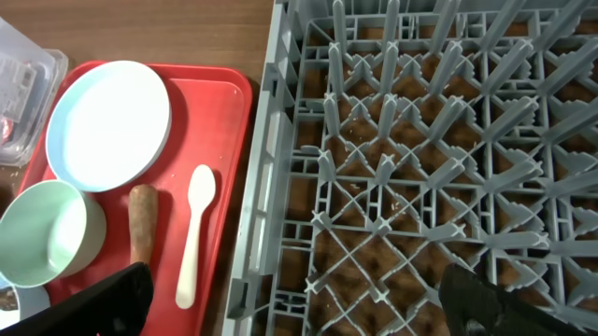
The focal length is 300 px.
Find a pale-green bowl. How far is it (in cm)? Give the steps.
Position in the image: (47, 234)
Edges: (53, 180), (53, 279)
Span in the image = 279 - 180 = 99 px
Real span ~ 12.0 cm
Distance = focal length * real span / span in the image = 300 * 12.0 / 99 = 36.4 cm
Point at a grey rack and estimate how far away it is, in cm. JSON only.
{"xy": [420, 168], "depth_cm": 31.0}
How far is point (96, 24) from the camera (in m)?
0.483
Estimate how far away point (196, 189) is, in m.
0.358
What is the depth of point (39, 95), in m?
0.439
